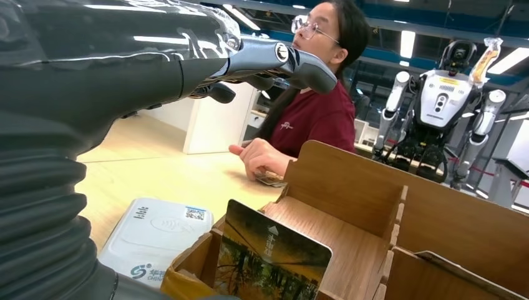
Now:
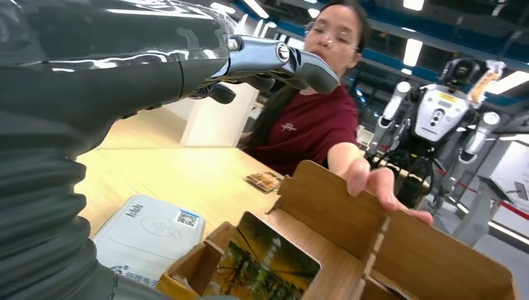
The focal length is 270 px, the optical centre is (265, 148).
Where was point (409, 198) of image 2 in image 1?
hidden
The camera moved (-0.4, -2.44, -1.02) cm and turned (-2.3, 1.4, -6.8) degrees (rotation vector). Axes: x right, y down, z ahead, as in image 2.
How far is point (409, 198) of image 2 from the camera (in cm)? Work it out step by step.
Match in image 1: hidden, so can't triangulate
Depth ≈ 176.9 cm
